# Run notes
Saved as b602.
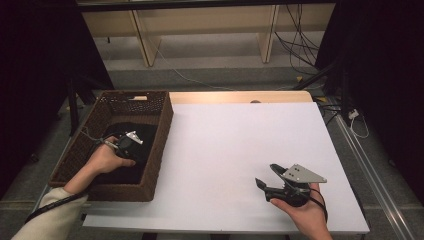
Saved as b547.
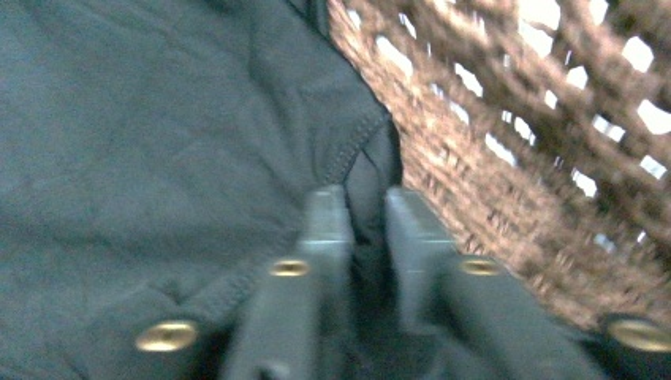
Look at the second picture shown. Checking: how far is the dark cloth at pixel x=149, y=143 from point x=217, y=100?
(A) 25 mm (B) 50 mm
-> (A) 25 mm
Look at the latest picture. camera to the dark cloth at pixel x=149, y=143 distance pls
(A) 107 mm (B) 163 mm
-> (A) 107 mm
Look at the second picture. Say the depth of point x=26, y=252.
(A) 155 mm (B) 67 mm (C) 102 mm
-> (C) 102 mm
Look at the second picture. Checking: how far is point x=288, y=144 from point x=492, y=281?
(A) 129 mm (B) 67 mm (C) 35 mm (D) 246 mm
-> (B) 67 mm
